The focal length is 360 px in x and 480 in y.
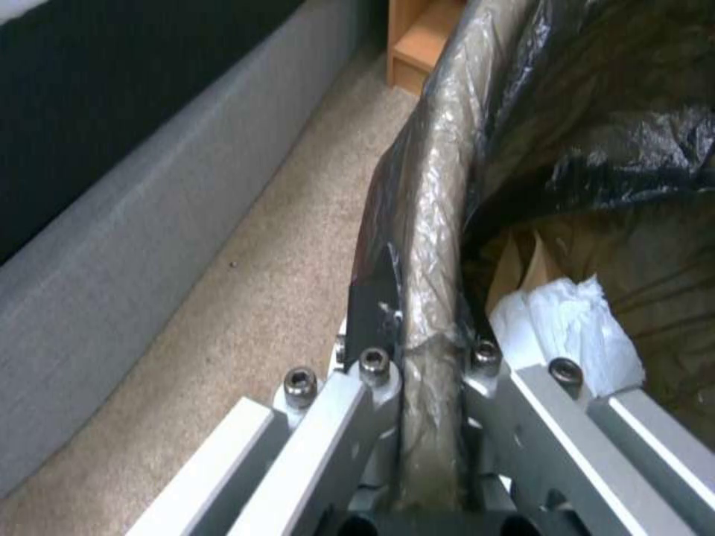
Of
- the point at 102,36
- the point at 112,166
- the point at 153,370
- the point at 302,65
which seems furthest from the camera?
the point at 302,65

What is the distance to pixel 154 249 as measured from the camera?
0.446 m

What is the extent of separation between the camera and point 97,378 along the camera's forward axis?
437mm

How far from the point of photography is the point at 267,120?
1.858ft

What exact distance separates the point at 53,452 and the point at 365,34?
29.73 inches

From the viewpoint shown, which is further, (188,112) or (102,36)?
(188,112)

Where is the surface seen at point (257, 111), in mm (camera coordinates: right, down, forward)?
(-148, -178, 537)

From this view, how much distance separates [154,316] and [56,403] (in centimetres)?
12.4

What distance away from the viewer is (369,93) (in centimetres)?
73.1

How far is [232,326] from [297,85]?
1.043ft

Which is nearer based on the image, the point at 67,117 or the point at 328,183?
the point at 67,117

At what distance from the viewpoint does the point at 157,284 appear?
47.0 cm

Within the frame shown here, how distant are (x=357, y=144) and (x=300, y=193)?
13.2 cm

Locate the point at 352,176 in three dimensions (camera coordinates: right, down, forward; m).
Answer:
(-0.007, -0.124, 0.637)

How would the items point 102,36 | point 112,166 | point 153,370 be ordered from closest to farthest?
point 102,36, point 112,166, point 153,370

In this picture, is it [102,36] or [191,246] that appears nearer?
[102,36]

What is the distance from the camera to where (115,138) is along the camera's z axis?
376 millimetres

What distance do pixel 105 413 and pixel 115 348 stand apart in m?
0.072

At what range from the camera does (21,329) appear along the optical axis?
346 millimetres

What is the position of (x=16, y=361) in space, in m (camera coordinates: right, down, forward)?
(-0.337, 0.068, 0.352)

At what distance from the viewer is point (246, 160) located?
551mm

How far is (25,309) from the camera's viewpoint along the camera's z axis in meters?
0.343

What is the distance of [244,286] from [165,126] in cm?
19.9
